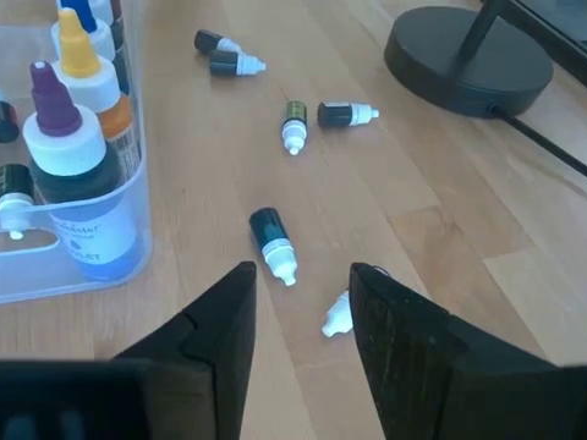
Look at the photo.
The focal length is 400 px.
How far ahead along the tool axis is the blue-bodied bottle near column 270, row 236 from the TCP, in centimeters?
around 11.7 cm
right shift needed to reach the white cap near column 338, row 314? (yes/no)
yes
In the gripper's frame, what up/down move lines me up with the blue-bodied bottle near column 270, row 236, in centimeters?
3.4 cm down
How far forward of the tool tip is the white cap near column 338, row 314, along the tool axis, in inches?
around 3.2 in
